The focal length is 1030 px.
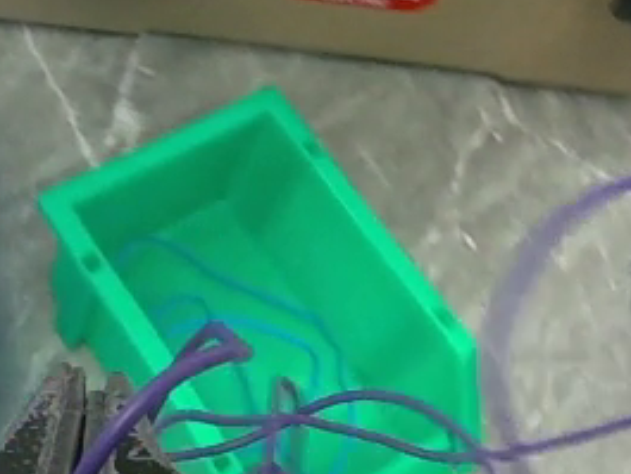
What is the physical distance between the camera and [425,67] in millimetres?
591

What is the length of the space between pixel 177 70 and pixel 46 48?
6.9 centimetres

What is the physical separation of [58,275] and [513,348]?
9.05 inches

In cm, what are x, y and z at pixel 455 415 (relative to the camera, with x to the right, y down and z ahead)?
(5.6, 7.4, 43.8)

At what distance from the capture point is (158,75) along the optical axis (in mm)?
530

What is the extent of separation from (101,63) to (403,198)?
0.559ft

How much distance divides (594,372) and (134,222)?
9.51 inches

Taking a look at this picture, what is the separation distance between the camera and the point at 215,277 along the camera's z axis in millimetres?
483

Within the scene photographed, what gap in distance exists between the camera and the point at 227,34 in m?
0.538

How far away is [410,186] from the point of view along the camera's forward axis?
21.66 inches

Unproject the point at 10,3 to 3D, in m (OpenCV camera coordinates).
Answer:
(-0.150, -0.115, 0.492)

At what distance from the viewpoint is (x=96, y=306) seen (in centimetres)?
40.7

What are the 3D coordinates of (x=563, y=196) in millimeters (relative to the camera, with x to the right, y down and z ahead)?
(128, -21, 580)

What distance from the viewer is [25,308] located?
1.467 feet

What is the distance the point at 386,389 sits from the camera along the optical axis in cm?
43.5

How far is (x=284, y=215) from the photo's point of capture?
0.471 metres
